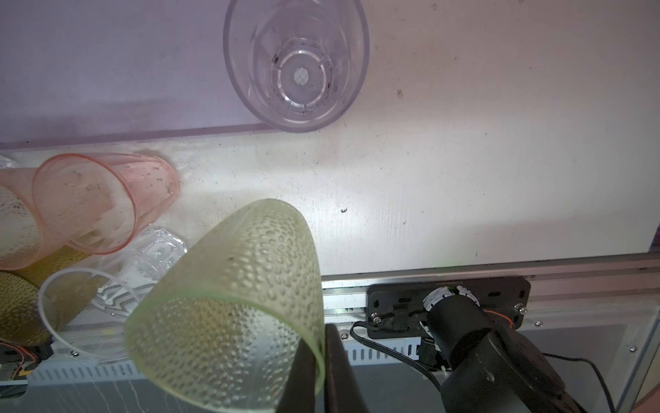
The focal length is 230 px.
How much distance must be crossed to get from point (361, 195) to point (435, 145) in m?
0.090

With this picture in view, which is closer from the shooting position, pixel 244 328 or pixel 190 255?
pixel 190 255

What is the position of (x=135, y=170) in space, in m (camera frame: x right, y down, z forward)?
(-0.146, -0.027, 0.187)

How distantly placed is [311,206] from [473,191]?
7.09 inches

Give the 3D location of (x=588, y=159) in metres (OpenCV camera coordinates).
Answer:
(0.291, -0.046, 0.247)

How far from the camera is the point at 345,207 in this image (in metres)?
0.256

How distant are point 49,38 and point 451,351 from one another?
1.385 ft

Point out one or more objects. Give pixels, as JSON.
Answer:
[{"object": "pale green dimpled glass", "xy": [229, 304]}, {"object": "clear glass", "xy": [296, 68]}]

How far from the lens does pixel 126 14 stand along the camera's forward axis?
0.200 meters

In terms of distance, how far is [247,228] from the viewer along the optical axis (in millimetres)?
98

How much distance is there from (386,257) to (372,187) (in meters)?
0.084

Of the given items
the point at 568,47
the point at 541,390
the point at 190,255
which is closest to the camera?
the point at 190,255

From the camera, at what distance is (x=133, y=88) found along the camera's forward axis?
216 millimetres

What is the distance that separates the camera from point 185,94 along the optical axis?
21.9cm

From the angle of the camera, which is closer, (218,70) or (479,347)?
(479,347)

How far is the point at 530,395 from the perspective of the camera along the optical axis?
0.472ft

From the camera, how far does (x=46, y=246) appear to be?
0.598 feet

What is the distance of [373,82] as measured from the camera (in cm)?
22.1
